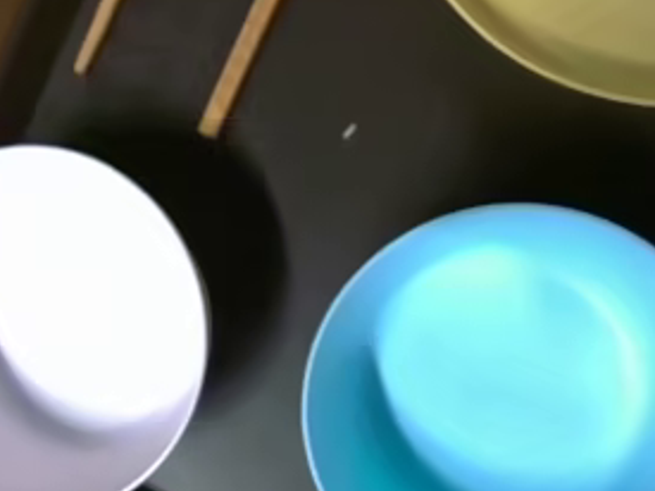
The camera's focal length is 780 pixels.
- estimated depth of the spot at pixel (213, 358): 11 inches.
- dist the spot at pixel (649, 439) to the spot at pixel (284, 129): 6 inches.
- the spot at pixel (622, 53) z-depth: 10 inches.
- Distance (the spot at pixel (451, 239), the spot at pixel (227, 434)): 4 inches.
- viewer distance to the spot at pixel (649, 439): 10 inches.
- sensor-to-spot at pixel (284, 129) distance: 11 inches.
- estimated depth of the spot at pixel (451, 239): 10 inches.
